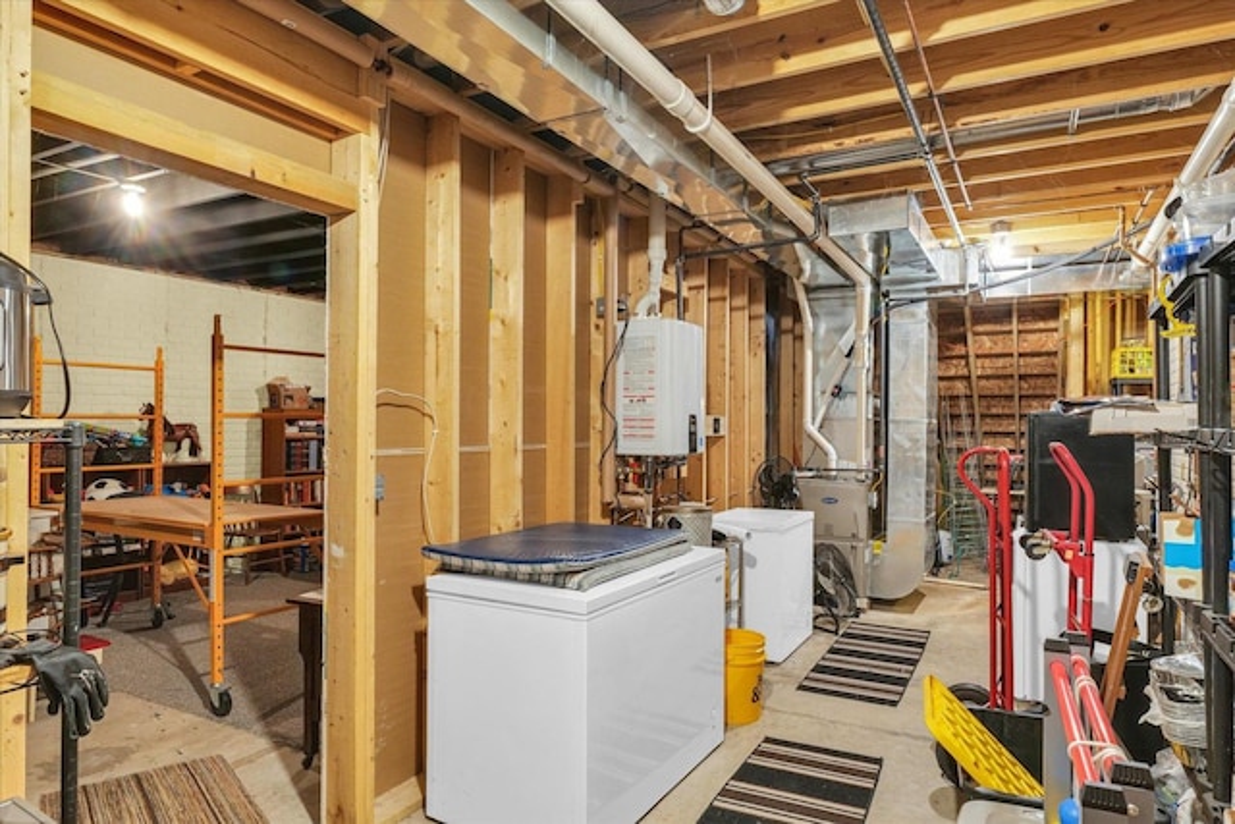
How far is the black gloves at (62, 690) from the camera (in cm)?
146.2
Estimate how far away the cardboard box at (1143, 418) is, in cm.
197.9
